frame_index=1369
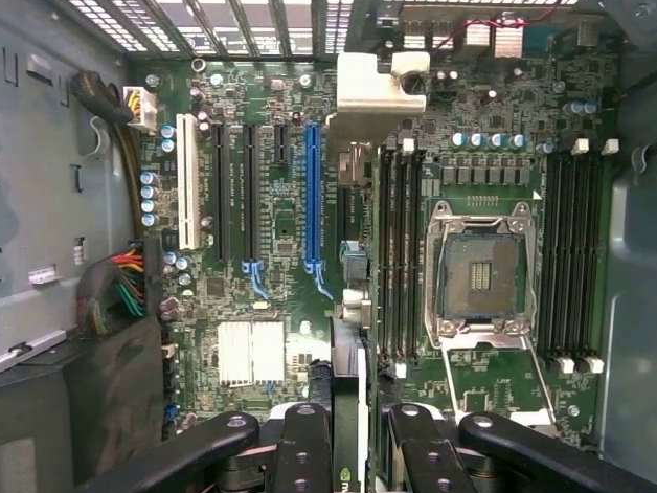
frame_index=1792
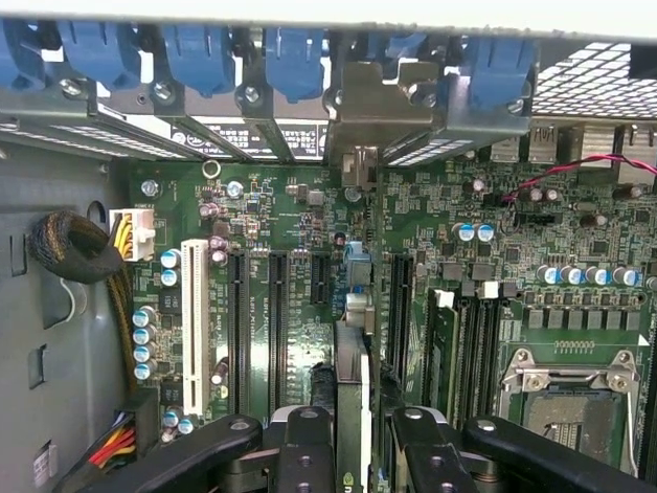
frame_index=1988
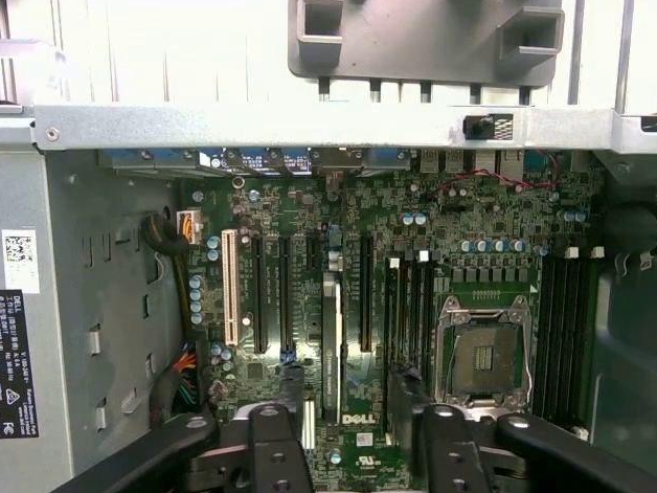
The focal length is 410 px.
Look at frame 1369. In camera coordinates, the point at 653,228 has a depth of 252 mm.
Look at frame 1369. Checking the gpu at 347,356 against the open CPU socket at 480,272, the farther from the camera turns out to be the open CPU socket.
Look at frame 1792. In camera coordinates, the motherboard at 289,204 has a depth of 205 mm.
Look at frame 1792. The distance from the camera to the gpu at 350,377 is 139 mm.
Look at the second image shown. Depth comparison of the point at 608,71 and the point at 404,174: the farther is the point at 404,174.
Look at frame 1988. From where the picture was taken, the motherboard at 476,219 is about 316 mm away.
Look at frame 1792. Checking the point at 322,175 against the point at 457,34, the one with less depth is the point at 457,34.
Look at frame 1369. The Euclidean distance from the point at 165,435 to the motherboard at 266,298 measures 119 mm.
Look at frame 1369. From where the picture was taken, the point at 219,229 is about 275 mm away.
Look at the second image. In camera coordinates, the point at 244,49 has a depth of 89 mm.
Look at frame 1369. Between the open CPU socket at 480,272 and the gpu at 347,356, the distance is 176 mm.
